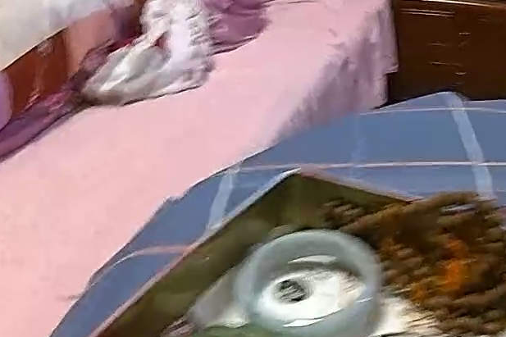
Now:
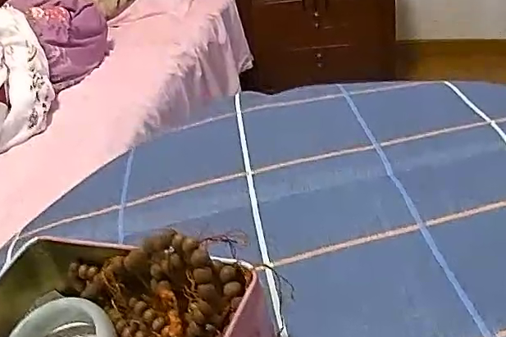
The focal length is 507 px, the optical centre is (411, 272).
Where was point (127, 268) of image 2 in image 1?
[405, 216]
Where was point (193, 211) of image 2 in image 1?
[422, 186]
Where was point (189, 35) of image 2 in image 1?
[346, 28]
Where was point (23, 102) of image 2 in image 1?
[182, 55]
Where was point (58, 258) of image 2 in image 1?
[309, 195]
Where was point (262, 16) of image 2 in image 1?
[411, 25]
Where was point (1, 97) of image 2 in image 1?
[160, 45]
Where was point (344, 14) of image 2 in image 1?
[490, 38]
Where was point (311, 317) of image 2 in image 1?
out of view
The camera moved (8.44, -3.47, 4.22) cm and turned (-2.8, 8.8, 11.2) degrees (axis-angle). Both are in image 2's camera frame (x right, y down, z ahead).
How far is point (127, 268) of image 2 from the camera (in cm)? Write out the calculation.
Same point in image 1: (405, 216)
Lens distortion: too large to triangulate
Depth ≈ 20.8 cm
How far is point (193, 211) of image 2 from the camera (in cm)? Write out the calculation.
Same point in image 1: (422, 186)
Lens distortion: too large to triangulate
Depth ≈ 29.7 cm
